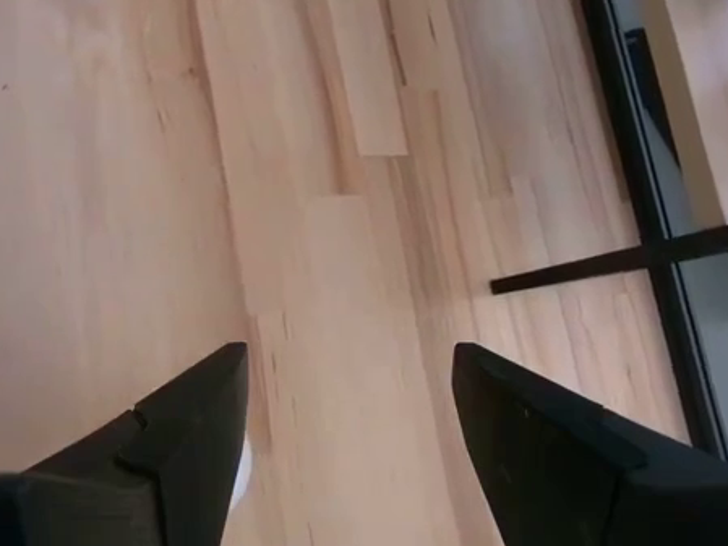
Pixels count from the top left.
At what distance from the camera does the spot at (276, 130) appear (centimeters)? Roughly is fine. approximately 31 cm
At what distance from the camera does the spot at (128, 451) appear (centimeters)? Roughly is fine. approximately 6 cm
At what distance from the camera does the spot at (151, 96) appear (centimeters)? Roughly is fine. approximately 27 cm
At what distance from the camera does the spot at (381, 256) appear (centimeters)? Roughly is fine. approximately 34 cm
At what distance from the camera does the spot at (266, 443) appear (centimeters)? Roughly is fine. approximately 27 cm
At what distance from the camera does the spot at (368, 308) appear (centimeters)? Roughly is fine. approximately 32 cm
